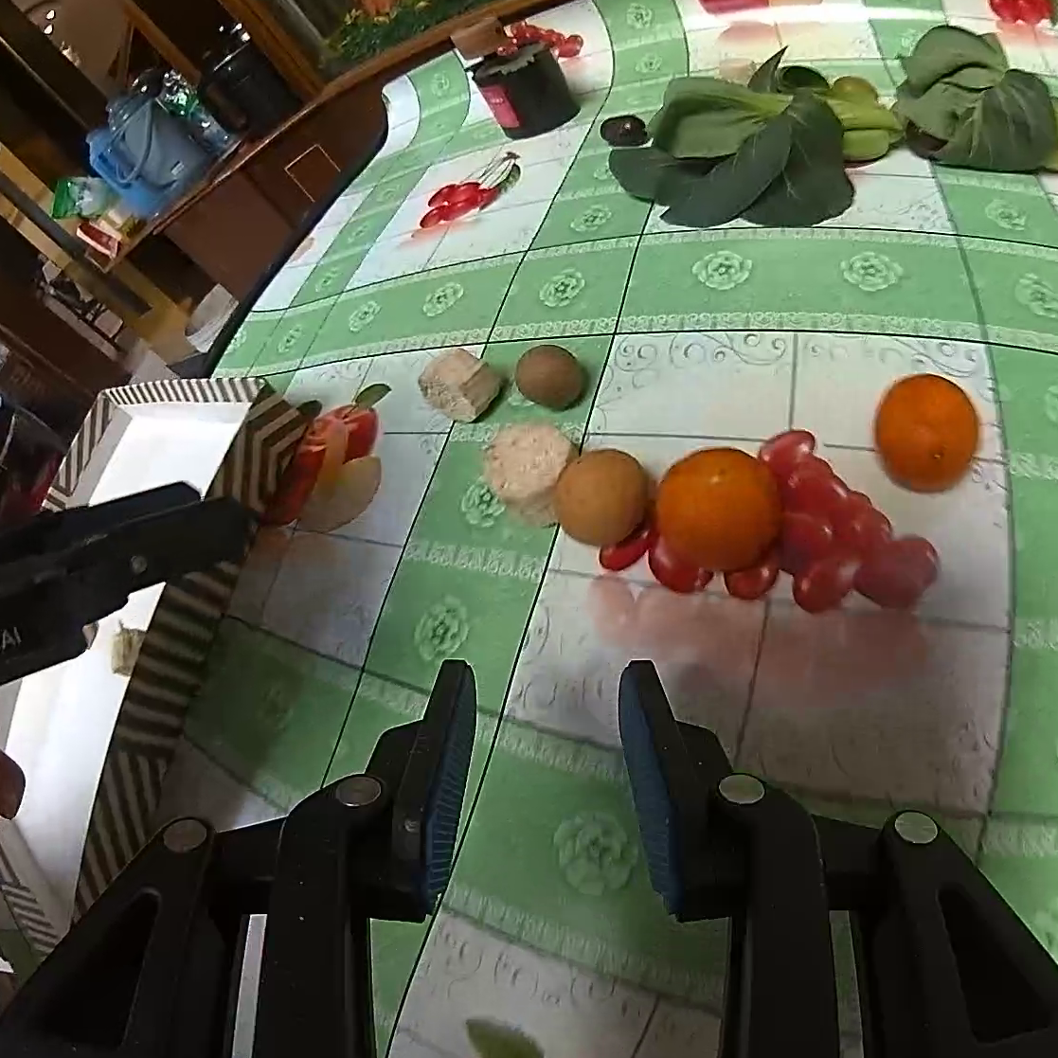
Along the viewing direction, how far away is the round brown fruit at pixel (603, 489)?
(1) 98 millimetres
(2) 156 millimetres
2
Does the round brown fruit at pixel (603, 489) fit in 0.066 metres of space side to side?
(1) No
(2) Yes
2
